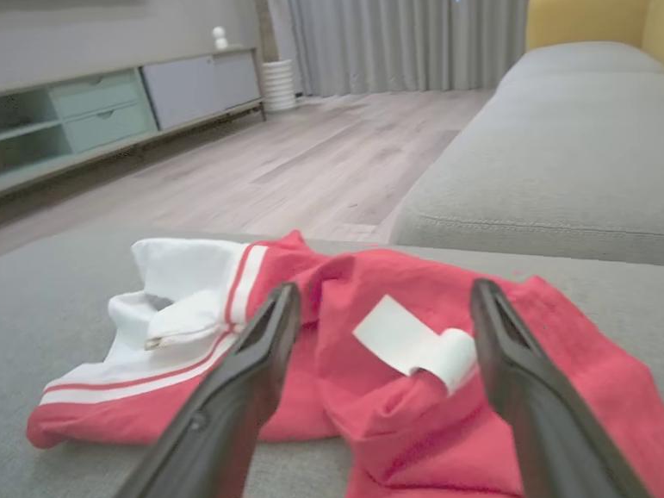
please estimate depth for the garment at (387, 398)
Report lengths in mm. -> 167 millimetres
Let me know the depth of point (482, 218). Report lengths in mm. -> 497 millimetres
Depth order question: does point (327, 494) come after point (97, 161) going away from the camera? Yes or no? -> No
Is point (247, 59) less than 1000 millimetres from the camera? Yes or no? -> No
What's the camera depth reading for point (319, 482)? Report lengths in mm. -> 179 millimetres
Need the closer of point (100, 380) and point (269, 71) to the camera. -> Point (100, 380)
